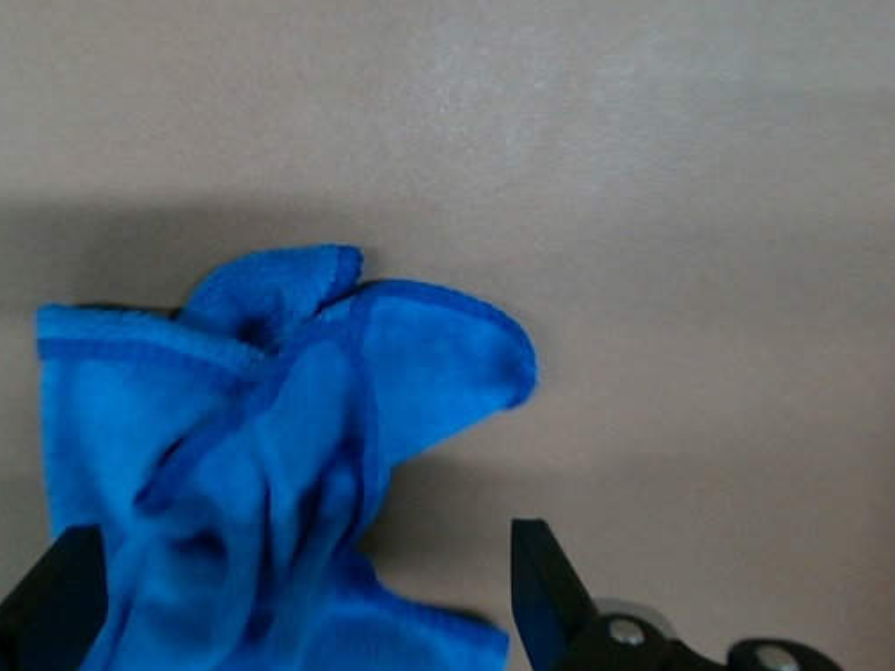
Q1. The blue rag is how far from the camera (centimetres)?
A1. The z-distance from the camera to the blue rag is 16.0 centimeters.

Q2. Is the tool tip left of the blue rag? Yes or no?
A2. no

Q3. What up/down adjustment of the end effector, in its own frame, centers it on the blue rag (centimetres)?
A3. Looking through the wrist camera, the vertical separation between the gripper's forward line and the blue rag is 2.4 centimeters up.

